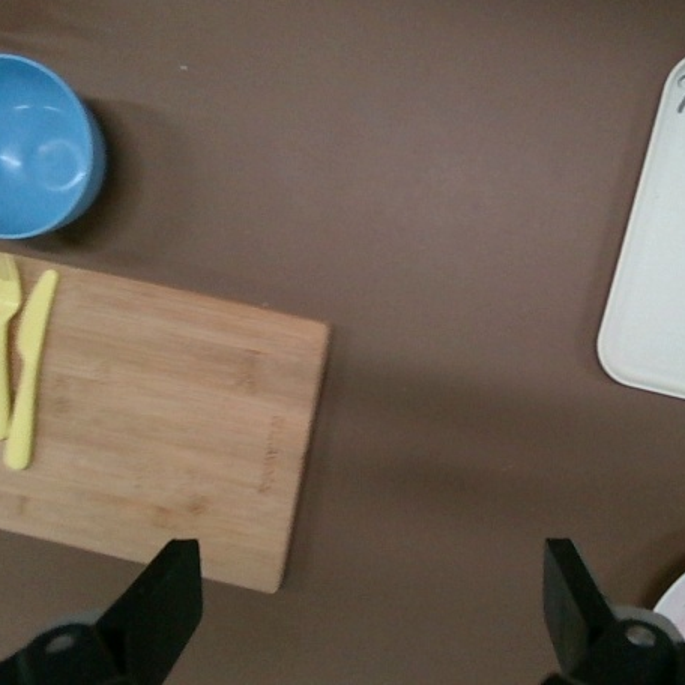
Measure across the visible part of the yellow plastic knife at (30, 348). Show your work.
Real size: about 16.7 cm
Endpoints: (13, 467), (42, 274)
Apparent size = sqrt((42 - 13)^2 + (467 - 274)^2) = 195 px
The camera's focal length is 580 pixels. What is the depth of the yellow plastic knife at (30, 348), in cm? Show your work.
Distance = focal length * real size / apparent size = 580 * 16.7 / 195 = 49.7 cm
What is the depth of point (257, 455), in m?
0.485
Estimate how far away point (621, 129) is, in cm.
46.2
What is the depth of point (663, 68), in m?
0.456
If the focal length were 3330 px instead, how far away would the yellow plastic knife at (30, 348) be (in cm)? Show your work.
Distance = focal length * real size / apparent size = 3330 * 16.7 / 195 = 285.2 cm
